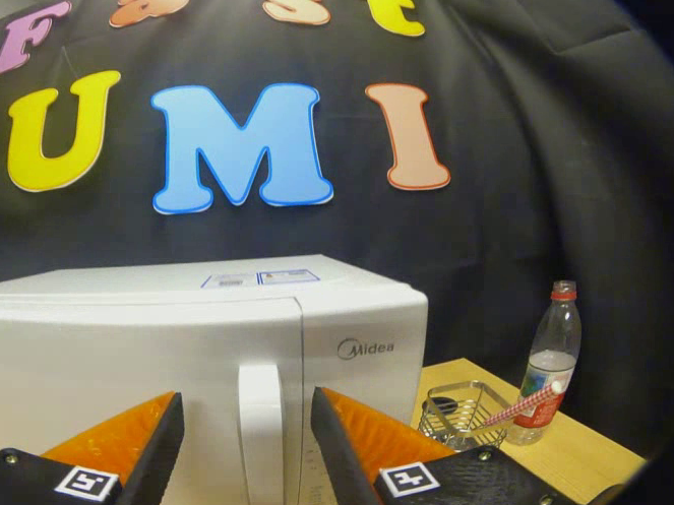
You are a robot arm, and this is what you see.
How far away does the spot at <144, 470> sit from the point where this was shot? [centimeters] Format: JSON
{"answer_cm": 6.6}

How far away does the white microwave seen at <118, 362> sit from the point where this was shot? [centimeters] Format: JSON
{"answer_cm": 13.2}

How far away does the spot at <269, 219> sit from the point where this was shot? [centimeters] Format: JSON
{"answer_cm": 58.2}

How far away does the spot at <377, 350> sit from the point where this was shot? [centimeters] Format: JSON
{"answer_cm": 16.6}

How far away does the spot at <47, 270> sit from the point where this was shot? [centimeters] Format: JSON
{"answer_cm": 45.5}

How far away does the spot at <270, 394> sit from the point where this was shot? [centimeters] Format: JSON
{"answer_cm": 13.4}

